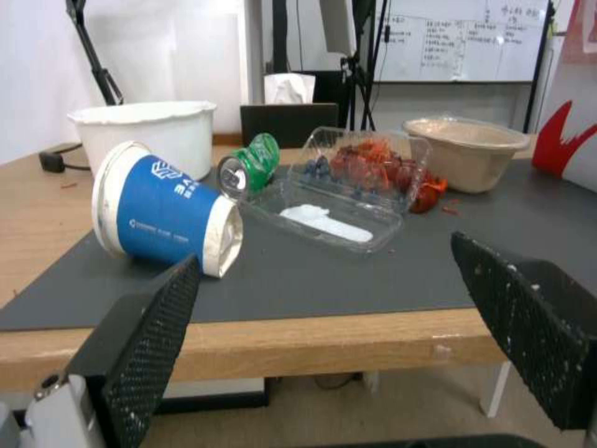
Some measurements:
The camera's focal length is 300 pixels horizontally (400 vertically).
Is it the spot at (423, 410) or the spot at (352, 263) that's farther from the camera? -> The spot at (423, 410).
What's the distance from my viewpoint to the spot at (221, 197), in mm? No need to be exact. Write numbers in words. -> Two hundred eighty-three millimetres.
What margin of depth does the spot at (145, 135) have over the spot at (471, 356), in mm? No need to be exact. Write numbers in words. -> Two hundred one millimetres.
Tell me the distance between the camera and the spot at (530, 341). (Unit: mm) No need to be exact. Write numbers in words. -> Seventy-eight millimetres.
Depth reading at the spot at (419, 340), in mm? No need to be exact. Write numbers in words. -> Two hundred twenty millimetres.
